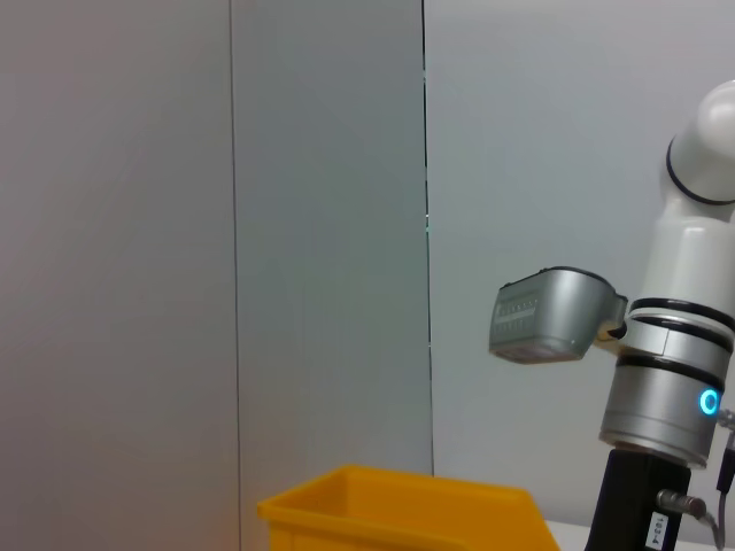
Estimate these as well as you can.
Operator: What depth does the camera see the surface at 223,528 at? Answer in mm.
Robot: 611 mm
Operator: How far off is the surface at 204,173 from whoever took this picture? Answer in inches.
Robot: 23.6 in
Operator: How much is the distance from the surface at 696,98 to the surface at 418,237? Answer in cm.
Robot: 37.4 cm
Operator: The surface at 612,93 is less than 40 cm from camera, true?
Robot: no
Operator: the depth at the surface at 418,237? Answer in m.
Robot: 0.960 m
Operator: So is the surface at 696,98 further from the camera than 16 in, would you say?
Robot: yes
